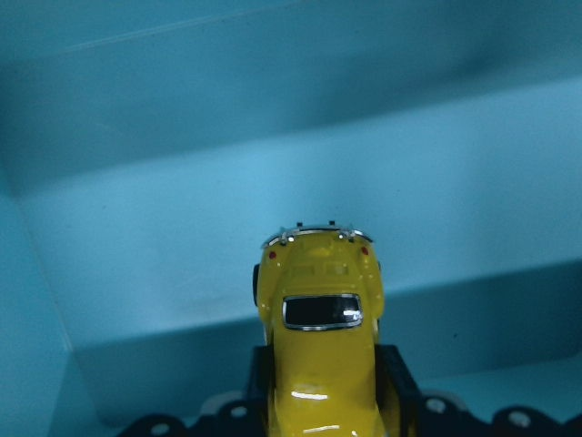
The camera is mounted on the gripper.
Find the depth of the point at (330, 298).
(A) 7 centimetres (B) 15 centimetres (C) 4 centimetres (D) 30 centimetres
B
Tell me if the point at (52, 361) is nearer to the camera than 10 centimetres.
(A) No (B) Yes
A
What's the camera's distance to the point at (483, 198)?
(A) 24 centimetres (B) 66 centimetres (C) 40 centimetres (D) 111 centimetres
A
